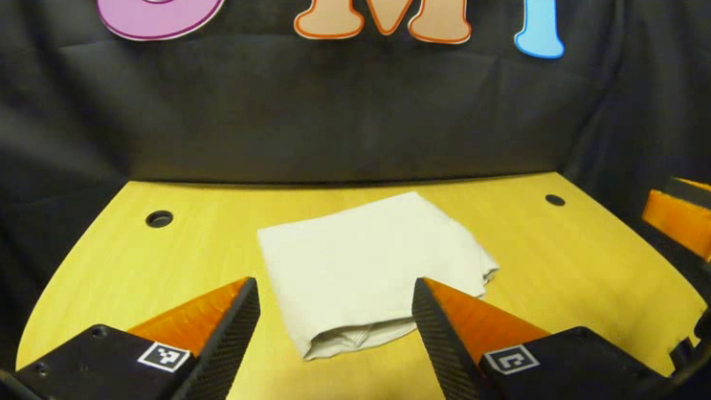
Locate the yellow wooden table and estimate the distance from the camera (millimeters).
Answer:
[570, 264], 407 millimeters

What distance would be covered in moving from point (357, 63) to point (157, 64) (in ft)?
1.058

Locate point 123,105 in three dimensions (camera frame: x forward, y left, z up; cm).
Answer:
(39.5, 40.2, 16.8)

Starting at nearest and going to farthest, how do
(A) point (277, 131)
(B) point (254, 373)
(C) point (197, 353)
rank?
(C) point (197, 353), (B) point (254, 373), (A) point (277, 131)

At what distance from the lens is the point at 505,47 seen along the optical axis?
1.449ft

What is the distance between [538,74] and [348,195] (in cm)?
48.0

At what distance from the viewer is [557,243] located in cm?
45.6

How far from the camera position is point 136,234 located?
420mm

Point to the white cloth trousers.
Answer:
(369, 264)

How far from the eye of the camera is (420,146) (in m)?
0.552

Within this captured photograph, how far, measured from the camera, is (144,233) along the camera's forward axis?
0.425 metres

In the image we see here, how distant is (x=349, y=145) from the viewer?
20.69 inches

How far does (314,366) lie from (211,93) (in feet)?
1.474

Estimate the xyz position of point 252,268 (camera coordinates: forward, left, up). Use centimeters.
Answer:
(40.3, 14.2, -11.3)

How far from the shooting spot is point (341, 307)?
1.009 feet

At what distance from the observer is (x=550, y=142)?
613 mm

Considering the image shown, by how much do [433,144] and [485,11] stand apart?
0.297 m

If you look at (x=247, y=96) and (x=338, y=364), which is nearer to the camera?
(x=338, y=364)

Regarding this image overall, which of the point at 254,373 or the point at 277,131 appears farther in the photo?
the point at 277,131
